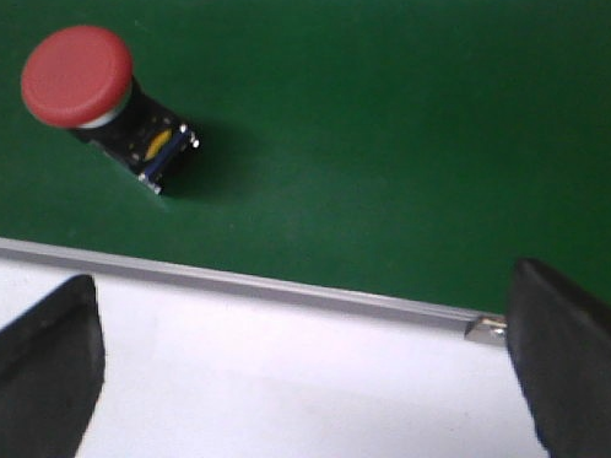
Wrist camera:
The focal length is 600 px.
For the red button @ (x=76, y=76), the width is four centimetres.
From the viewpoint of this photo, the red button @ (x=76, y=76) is twenty centimetres away.
